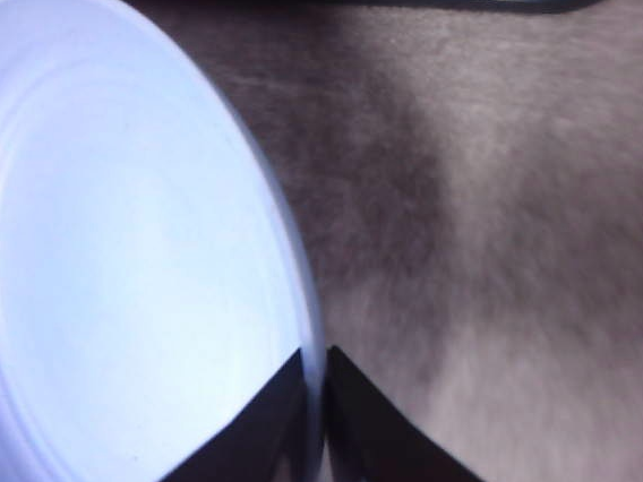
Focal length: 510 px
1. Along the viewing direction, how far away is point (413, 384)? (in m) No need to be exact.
about 0.15 metres
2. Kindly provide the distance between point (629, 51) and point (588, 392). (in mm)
about 81 millimetres
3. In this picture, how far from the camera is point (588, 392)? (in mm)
about 128 millimetres
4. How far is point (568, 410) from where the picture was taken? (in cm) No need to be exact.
about 13 centimetres
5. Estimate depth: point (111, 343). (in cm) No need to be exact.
about 17 centimetres
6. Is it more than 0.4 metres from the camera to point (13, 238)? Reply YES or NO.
NO
